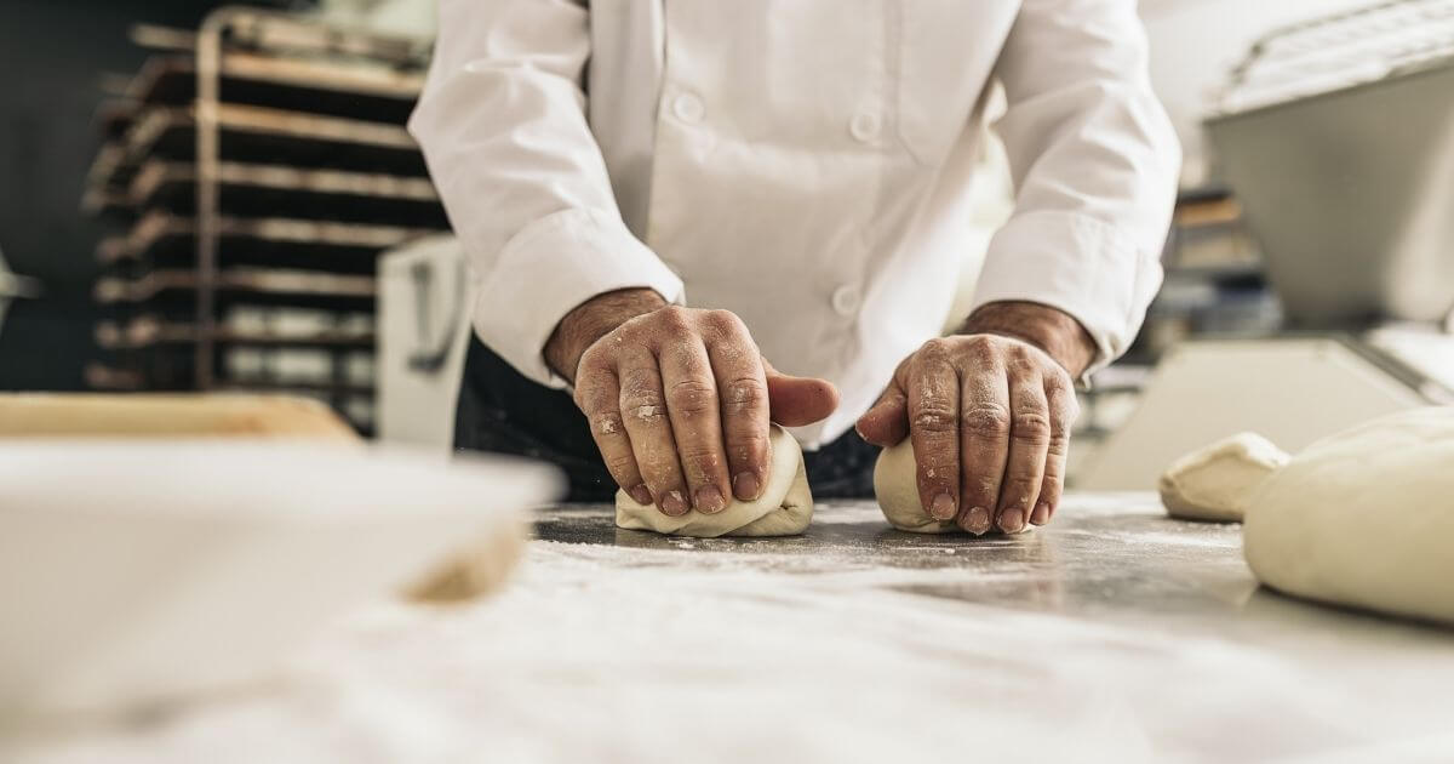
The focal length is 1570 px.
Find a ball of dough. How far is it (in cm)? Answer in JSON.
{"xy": [739, 516], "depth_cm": 74.7}
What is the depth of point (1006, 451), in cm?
76.0
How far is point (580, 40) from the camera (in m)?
0.981
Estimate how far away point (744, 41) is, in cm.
96.0
